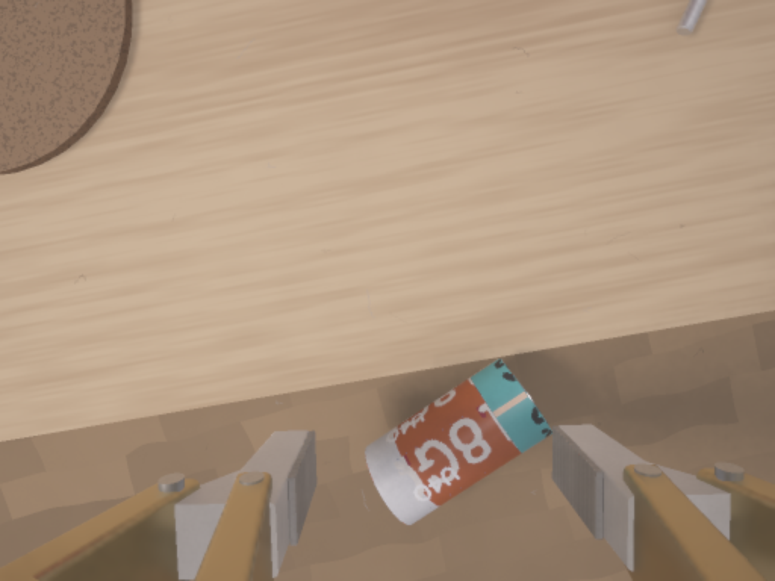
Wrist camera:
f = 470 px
The distance from the gripper fingertips to the battery at (454, 442) is what?
=> 0.012 m
How far do the fingertips need to slide left or right to match up with the spot at pixel (530, 218)?
=> Right 0.033 m
how much to move the arm left or right and up or down so it lines up with the spot at pixel (450, 560)
=> Right 0.009 m, then down 0.052 m
How much lateral travel brings the tool tip in line with the spot at pixel (438, 212)?
=> Right 0.004 m
What's the approach distance from the fingertips to the spot at pixel (530, 218)?
=> 0.034 m
how far forward along the approach axis is the spot at pixel (438, 212) relative to the finger tips
=> 0.035 m
